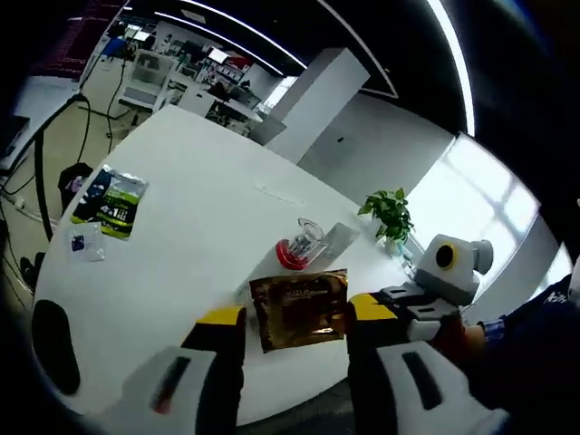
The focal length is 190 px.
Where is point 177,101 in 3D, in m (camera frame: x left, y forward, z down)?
(1.390, 1.662, -1.385)

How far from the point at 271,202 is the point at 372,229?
2.697 ft

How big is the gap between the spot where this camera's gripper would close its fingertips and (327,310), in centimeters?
3.1

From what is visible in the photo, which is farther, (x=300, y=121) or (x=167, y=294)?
(x=300, y=121)

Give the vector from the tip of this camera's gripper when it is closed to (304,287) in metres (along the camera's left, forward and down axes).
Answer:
(-0.011, 0.001, -0.002)

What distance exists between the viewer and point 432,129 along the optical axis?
7.422 ft

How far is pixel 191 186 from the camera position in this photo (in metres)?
0.401

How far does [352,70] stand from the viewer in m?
2.417

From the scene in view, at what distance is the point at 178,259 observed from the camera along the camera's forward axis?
0.820 feet

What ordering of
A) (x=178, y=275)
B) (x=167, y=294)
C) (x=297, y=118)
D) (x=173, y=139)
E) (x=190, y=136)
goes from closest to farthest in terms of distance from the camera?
(x=167, y=294) → (x=178, y=275) → (x=173, y=139) → (x=190, y=136) → (x=297, y=118)

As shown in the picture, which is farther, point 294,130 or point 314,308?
point 294,130

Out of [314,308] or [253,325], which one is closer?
[314,308]

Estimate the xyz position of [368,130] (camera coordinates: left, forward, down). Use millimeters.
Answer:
(-1403, 3114, -1639)

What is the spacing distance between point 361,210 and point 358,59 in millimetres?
3095

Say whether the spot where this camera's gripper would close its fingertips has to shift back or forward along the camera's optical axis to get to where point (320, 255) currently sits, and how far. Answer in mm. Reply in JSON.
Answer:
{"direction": "forward", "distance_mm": 112}

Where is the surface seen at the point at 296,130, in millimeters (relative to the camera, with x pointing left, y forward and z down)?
(-56, 2884, -1408)

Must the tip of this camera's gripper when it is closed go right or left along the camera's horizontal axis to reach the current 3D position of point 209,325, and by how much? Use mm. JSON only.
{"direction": "left", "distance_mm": 38}

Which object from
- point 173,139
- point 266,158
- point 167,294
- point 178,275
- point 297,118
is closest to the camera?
point 167,294

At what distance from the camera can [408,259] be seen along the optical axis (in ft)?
5.208

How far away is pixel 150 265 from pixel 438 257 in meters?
0.356

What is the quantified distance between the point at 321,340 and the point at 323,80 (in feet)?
10.671

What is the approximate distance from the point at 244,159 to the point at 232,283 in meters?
0.595

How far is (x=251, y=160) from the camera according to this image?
816mm

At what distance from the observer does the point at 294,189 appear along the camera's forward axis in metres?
0.871

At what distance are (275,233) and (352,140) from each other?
3385 millimetres

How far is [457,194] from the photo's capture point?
1886 millimetres

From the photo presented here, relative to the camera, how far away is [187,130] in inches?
24.47
